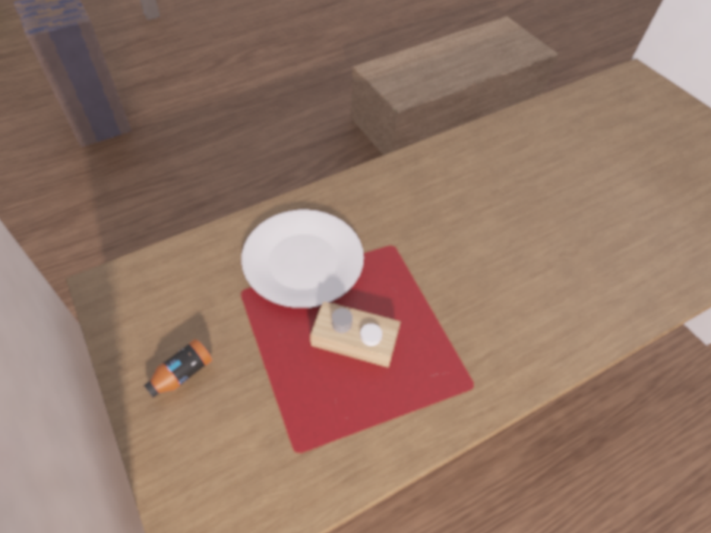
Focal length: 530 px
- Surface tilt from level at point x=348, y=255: 20°
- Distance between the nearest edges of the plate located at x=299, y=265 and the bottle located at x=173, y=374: 0.160 m
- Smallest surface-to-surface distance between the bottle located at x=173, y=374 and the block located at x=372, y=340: 0.191 m
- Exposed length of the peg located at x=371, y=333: 0.012 m
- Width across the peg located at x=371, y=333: 0.039 m
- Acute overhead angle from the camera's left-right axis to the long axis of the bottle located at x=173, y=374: 45°
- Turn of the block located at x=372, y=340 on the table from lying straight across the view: 15°
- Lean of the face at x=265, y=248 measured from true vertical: 73°
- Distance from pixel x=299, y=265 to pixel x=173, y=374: 0.352 m
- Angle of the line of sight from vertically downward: 36°
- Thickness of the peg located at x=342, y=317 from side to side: 0.039 m
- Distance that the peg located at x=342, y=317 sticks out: 0.026 m
